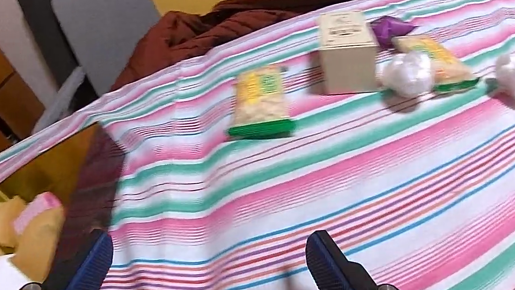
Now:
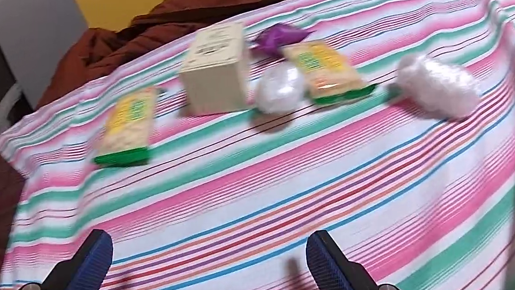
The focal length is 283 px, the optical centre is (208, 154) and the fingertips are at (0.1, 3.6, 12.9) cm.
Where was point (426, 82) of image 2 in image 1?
out of view
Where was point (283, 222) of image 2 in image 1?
[435, 188]
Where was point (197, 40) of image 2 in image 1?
[323, 22]
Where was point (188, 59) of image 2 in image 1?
[326, 39]
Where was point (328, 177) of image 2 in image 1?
[460, 152]
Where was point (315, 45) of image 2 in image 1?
[423, 39]
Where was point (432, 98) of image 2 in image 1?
out of view
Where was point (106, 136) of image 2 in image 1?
[242, 107]
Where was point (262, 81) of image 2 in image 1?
[397, 65]
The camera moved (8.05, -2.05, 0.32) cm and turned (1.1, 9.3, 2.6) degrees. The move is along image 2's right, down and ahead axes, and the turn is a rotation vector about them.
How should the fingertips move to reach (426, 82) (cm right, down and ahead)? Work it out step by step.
In image 1: out of view, so can't triangulate
Depth by eye ≈ 15.1 cm
Right of the camera ≈ 15.5 cm
Down from the camera ≈ -5.1 cm
Offset = (right, down, depth) − fingertips = (15.5, -5.1, 15.1) − (0.1, 3.6, 12.9) = (15.4, -8.7, 2.2) cm
If I closed now, would that point be between the fingertips? no
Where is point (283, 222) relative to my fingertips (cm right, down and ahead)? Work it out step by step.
In image 1: (435, 188)
Lens distortion: too large to triangulate
Depth by eye ≈ 15.5 cm
Right of the camera ≈ 4.3 cm
Down from the camera ≈ 3.9 cm
Offset = (right, down, depth) − fingertips = (4.3, 3.9, 15.5) − (0.1, 3.6, 12.9) = (4.2, 0.3, 2.6) cm
If I closed now, would that point be between the fingertips? no
